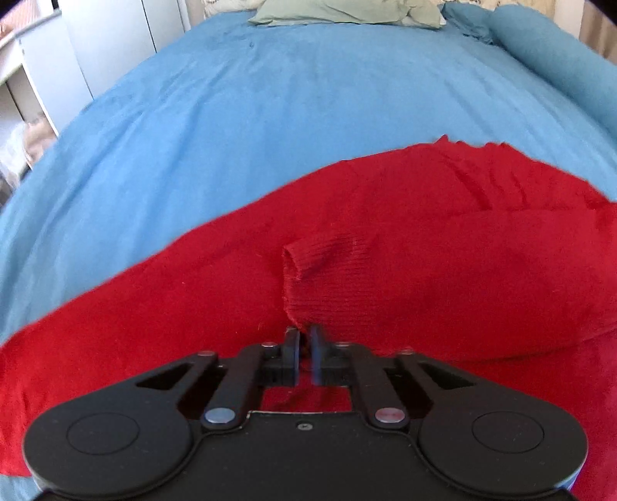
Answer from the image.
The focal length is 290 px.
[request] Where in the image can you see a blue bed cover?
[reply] x=289, y=100
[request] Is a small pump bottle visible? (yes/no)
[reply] No.
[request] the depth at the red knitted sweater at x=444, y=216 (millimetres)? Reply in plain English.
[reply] Estimated at 181 mm.
